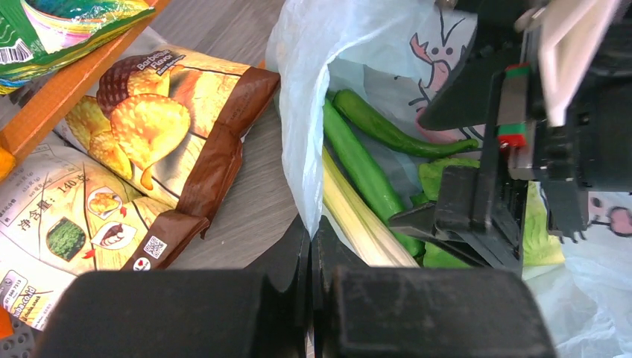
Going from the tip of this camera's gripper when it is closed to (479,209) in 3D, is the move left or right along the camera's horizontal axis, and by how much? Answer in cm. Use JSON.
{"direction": "right", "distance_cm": 5.4}

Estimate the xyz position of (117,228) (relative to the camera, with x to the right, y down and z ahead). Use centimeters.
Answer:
(-17.0, 4.2, 27.3)

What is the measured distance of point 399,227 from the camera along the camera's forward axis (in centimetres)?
19.9

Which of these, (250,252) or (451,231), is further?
(250,252)

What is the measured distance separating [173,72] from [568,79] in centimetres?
28.4

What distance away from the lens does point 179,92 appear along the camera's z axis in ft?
0.923

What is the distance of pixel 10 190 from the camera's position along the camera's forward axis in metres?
0.245

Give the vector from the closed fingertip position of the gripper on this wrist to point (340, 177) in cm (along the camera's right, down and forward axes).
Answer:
(2.7, -2.0, 17.4)

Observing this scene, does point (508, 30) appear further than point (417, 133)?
No

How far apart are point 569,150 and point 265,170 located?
0.297m

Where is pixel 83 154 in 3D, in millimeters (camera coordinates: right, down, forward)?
(-221, -25, 303)

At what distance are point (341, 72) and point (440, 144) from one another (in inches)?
5.02

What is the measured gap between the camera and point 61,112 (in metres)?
0.212

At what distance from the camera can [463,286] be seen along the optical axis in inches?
1.31

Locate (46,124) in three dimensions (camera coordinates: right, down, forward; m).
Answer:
(-0.177, -0.036, 0.209)

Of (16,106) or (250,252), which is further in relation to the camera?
(250,252)

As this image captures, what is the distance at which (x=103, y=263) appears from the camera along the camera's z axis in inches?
10.53

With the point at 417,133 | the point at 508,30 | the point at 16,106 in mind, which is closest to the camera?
the point at 508,30

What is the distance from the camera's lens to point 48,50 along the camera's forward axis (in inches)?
7.77

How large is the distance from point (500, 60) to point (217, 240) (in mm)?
301

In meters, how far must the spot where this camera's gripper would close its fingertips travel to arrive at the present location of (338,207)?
0.164

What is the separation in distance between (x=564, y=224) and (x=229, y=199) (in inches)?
11.73

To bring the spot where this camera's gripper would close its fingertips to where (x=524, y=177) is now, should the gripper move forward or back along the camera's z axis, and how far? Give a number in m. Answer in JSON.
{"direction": "back", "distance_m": 0.043}

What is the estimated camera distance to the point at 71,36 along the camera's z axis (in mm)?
200

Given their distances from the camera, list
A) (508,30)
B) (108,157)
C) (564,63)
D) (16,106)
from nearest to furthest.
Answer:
(564,63) → (508,30) → (16,106) → (108,157)

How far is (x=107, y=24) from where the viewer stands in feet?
0.675

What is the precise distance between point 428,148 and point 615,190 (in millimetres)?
213
